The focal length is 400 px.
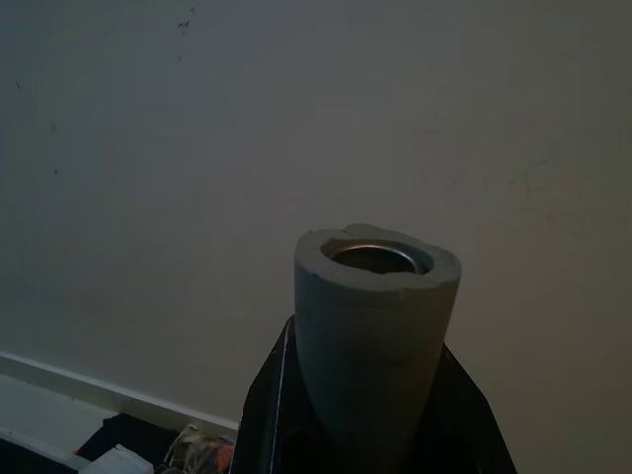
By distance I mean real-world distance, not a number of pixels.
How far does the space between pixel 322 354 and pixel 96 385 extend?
108.8cm

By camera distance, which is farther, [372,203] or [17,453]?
[17,453]

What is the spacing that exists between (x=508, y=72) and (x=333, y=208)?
0.266 m

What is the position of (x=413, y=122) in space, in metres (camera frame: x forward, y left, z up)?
(0.491, -0.120, 0.136)

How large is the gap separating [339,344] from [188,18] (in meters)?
0.632

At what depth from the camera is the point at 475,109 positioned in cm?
46.2

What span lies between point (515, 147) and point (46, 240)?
0.905 meters

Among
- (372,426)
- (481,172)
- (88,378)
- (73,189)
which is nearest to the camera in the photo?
(372,426)

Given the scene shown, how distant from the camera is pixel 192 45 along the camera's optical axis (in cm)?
58.4

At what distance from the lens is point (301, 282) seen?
67mm

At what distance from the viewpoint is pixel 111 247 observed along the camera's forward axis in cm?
79.3

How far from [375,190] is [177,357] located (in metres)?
0.559

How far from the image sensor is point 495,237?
1.627ft

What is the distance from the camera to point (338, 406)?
0.065m

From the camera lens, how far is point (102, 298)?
33.25 inches

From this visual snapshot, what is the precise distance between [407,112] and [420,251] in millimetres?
445

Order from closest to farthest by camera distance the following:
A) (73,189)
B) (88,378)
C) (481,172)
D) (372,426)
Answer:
(372,426) < (481,172) < (73,189) < (88,378)

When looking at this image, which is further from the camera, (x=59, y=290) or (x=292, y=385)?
(x=59, y=290)

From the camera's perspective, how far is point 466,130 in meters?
0.472

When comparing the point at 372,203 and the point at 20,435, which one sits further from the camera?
the point at 20,435

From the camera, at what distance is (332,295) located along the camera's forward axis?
6.2cm

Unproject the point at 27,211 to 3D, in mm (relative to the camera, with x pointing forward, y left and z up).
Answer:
(852, 616, 47)

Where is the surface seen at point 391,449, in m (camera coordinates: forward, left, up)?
(0.066, -0.013, -0.036)
